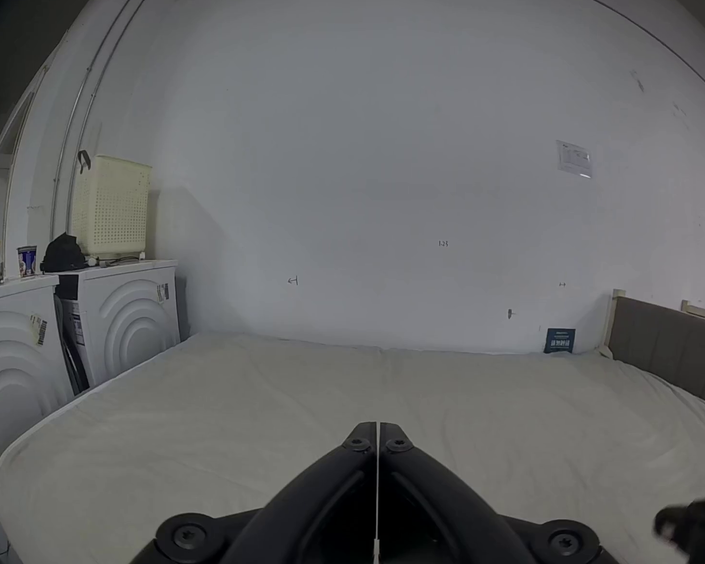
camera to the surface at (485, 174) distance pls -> 104.9 cm.
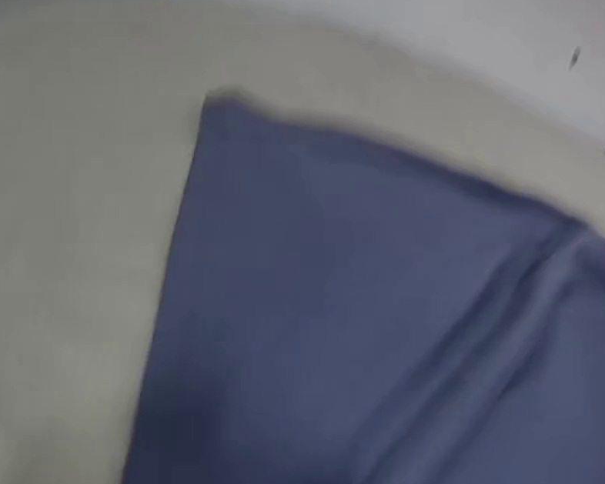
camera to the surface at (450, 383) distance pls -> 25.0 cm.
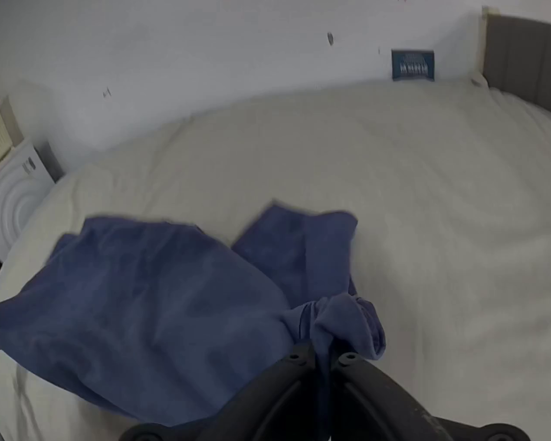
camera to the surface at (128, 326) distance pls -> 23.7 cm.
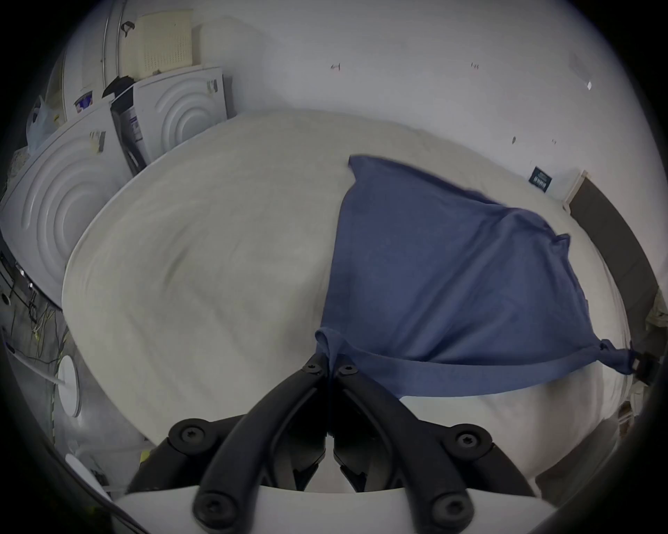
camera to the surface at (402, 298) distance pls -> 19.5 cm.
